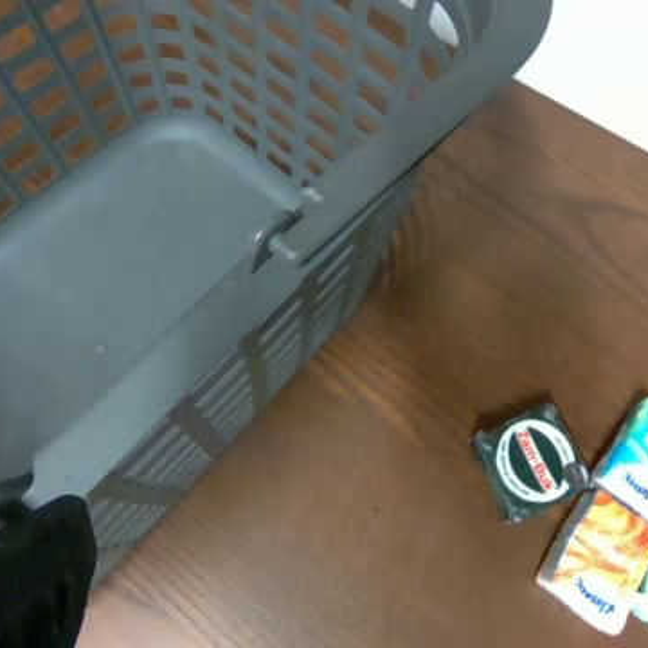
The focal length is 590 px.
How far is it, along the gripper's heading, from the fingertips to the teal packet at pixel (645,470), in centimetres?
About 24.2 centimetres, forward only.
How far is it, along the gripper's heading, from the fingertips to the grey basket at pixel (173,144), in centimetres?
About 41.2 centimetres, forward only.
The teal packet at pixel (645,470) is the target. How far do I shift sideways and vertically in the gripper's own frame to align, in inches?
It's 7.3 inches to the right and 7.5 inches down.
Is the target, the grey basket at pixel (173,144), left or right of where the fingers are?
Pretty sure it's left.
